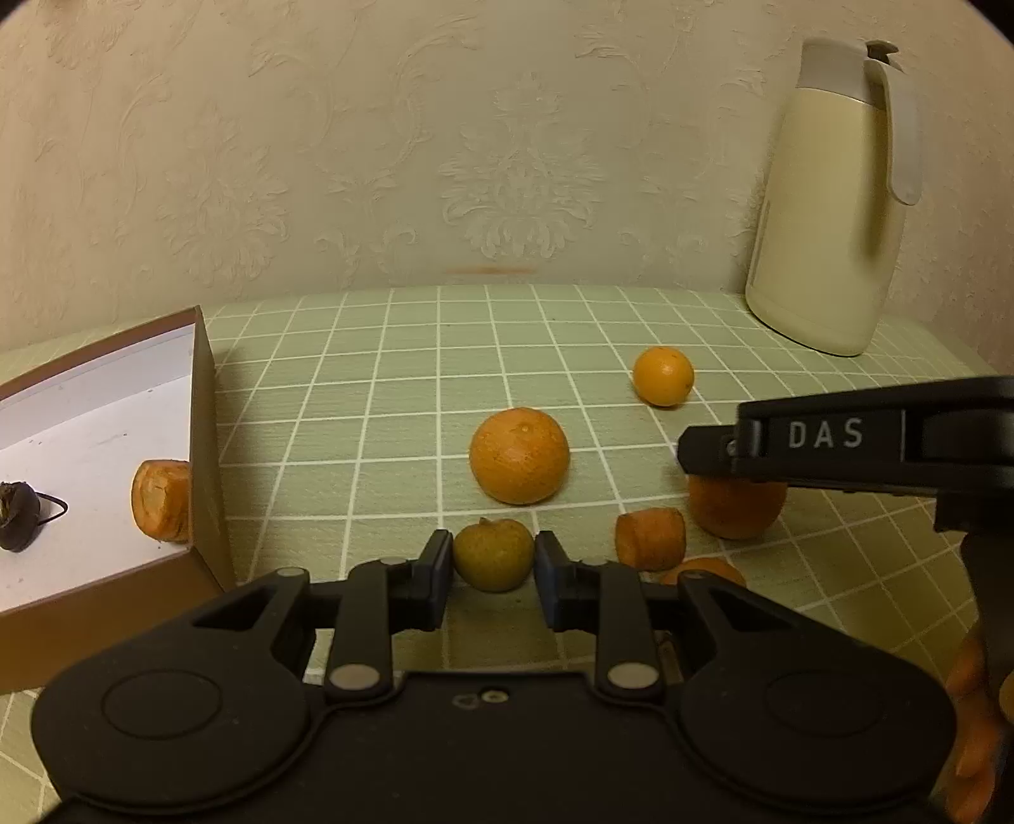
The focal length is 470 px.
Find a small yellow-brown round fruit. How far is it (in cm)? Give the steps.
Location: (494, 553)
Edge pixels: (493, 520), (493, 592)
Size in the image = 592 - 520 = 72 px
True size ~ 2.3 cm
Distance = focal length * true size / size in the image = 470 * 2.3 / 72 = 15.0 cm
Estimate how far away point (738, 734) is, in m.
0.044
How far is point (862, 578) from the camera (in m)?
0.154
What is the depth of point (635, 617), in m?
0.078
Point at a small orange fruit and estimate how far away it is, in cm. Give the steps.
Location: (519, 453)
Edge pixels: (472, 472), (566, 440)
Size in the image = sqrt((566 - 472)**2 + (472 - 440)**2) = 99 px
True size ~ 3.9 cm
Distance = focal length * true size / size in the image = 470 * 3.9 / 99 = 18.5 cm
